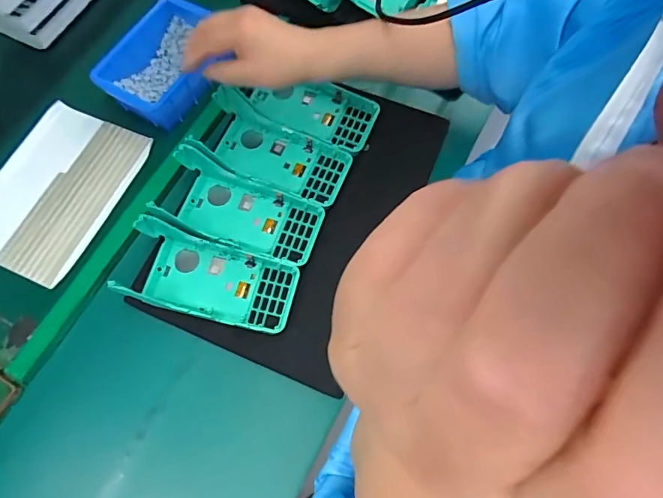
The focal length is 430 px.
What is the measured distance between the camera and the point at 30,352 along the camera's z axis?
1.425 feet

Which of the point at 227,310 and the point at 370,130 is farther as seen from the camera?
the point at 370,130

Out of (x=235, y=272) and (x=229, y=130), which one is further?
(x=229, y=130)

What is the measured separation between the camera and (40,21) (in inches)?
21.76

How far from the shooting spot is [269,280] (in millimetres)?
463

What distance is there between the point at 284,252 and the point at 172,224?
11.8 cm

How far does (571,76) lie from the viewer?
1.021 ft

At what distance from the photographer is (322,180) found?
1.645 ft

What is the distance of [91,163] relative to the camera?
1.679ft

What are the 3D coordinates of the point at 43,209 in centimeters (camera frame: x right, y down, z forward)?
(-32.6, -4.5, 49.2)

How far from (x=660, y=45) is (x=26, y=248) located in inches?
22.32

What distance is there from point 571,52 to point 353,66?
0.20 meters

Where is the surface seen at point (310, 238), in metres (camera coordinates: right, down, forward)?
(-0.023, -0.011, 0.471)

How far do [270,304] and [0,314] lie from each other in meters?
0.27

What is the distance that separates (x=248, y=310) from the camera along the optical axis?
449 mm

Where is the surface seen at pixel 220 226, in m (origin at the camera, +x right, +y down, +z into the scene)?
(-0.122, -0.024, 0.477)

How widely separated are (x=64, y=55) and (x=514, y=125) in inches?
22.65

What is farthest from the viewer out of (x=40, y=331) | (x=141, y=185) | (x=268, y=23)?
(x=141, y=185)

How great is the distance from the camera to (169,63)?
54.2 cm

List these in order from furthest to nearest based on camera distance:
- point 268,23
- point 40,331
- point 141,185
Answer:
point 141,185 → point 40,331 → point 268,23

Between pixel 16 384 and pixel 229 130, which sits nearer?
pixel 16 384

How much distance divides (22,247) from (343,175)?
0.36m

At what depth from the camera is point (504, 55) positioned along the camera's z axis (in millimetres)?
388
